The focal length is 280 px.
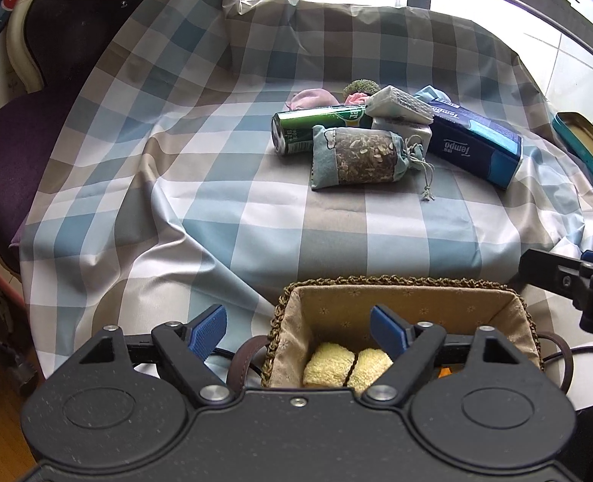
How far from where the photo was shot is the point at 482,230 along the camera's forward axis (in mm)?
262

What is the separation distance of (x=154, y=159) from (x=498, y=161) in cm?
44.5

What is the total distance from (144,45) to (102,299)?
488mm

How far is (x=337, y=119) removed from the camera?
1.060 feet

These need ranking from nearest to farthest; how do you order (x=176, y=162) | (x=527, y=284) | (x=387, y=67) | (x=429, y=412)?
1. (x=429, y=412)
2. (x=527, y=284)
3. (x=176, y=162)
4. (x=387, y=67)

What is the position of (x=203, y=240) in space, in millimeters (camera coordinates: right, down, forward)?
(-90, 0, 265)

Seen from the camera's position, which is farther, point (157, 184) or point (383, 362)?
point (157, 184)

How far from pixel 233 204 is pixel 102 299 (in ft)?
0.551

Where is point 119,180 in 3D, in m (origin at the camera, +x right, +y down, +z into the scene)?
(-0.242, -0.083, 0.329)

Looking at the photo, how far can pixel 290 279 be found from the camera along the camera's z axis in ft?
0.827

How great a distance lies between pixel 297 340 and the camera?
22.0 centimetres

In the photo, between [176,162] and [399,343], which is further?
[176,162]

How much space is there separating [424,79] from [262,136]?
41.6 cm

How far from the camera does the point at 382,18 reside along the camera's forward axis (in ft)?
1.487

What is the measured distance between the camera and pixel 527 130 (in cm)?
45.1

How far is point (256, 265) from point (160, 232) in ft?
0.315

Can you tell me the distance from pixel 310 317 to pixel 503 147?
31.2cm

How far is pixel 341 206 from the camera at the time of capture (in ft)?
0.944

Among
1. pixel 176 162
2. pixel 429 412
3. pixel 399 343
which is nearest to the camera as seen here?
pixel 429 412

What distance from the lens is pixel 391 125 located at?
304 mm

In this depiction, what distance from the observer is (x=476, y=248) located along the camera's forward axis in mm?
250

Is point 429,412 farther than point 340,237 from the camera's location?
No

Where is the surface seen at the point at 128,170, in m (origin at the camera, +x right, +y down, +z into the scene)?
(-0.237, -0.100, 0.343)
